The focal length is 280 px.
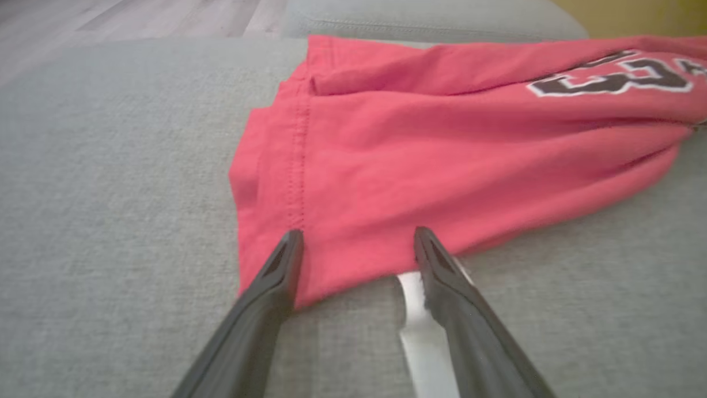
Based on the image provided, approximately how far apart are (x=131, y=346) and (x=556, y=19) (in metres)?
0.677

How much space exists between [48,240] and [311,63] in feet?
0.543

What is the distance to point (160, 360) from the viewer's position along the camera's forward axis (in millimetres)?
83

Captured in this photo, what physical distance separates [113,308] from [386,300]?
3.67 inches

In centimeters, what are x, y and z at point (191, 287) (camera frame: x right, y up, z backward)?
(-5.7, -3.1, -9.8)

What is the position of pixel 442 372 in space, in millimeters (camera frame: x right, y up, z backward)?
(27, -53, -82)

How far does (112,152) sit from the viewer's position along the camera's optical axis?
0.143 metres

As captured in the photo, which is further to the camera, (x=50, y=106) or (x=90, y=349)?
(x=50, y=106)

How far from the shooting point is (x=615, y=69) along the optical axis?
6.29 inches

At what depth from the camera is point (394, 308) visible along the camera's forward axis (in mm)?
96

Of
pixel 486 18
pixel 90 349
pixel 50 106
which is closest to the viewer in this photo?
pixel 90 349

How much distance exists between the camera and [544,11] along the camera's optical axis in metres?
0.485

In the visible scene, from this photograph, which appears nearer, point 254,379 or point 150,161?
point 254,379

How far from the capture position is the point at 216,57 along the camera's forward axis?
0.226m

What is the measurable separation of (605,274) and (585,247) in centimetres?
1.3

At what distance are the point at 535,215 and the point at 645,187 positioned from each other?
8.3 cm

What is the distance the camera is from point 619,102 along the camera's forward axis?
0.134 m

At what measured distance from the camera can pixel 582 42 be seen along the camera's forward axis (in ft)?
0.646

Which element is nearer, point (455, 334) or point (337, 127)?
point (455, 334)

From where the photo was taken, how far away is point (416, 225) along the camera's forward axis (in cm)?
11.1

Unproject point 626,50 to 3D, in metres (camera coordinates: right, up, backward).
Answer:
(0.188, 0.103, -0.185)

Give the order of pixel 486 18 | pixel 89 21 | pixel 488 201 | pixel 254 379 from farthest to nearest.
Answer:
1. pixel 89 21
2. pixel 486 18
3. pixel 488 201
4. pixel 254 379

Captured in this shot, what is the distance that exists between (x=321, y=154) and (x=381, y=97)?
0.044 m
